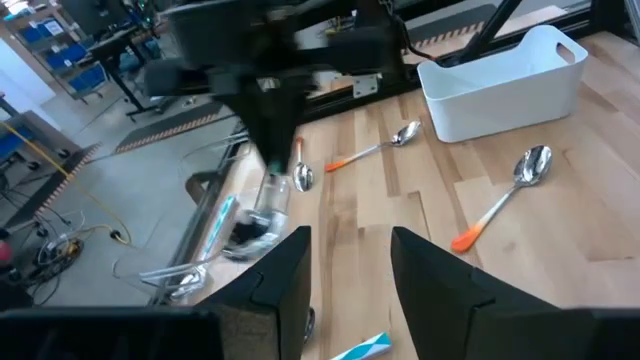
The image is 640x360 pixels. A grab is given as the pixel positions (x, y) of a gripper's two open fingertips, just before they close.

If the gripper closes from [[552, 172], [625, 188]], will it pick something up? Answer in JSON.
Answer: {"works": false, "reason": "misses"}

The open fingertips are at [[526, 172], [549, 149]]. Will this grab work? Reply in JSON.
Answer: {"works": false, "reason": "finger_hits_object"}

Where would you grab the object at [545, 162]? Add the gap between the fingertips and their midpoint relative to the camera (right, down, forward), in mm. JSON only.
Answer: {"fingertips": [[509, 163], [555, 176]], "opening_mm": 52, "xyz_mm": [251, -16, 387]}

